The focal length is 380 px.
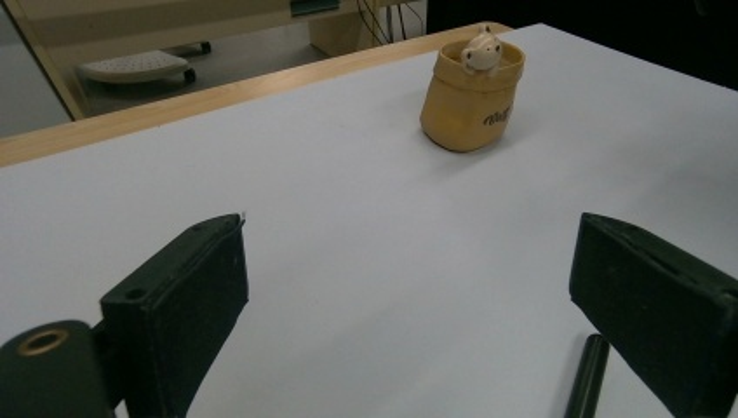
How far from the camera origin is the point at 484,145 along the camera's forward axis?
1.134 ft

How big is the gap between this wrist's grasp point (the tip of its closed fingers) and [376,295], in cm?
13.0

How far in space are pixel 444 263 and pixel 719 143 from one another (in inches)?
13.07

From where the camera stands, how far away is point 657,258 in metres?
0.069

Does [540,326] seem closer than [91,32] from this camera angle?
Yes

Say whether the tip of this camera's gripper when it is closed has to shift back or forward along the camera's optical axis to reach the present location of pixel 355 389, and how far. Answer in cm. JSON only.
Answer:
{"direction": "forward", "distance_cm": 7.9}

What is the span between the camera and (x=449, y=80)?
0.314m

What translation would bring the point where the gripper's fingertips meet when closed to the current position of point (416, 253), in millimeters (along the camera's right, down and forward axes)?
(23, 23, 146)

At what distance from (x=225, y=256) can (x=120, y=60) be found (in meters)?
1.960

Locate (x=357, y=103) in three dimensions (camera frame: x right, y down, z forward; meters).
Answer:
(-0.013, -0.115, 0.411)

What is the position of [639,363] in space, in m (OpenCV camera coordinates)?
(0.053, 0.030, 0.074)

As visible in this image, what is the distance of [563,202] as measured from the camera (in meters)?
0.301

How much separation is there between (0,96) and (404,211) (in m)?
1.337

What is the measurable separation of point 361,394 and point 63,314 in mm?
179

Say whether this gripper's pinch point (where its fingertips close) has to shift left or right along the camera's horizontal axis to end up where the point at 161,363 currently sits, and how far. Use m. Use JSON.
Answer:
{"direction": "left", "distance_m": 0.043}

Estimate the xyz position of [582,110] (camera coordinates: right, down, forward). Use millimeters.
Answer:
(233, -108, 412)

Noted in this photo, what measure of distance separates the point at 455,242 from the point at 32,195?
12.80 inches

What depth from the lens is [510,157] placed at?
346mm

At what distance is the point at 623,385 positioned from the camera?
197 mm

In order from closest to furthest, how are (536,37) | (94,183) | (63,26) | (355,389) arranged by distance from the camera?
(355,389) → (94,183) → (536,37) → (63,26)

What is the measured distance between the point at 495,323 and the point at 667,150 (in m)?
0.280

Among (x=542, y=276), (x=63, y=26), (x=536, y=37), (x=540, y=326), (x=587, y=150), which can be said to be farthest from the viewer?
(x=63, y=26)

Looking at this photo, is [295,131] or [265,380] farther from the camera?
[295,131]

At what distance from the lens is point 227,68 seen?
1.866 meters

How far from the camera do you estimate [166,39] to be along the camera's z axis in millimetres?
1254

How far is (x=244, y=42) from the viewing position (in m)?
2.120

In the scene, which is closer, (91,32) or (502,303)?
(502,303)
